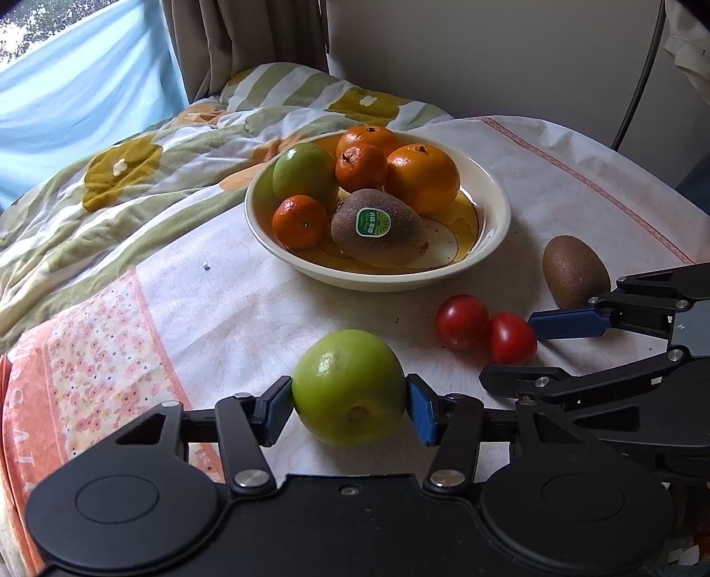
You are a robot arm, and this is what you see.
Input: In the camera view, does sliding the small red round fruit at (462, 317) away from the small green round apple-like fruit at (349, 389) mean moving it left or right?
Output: right
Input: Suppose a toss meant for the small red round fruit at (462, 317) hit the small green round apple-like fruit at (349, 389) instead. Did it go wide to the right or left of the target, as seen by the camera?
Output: left
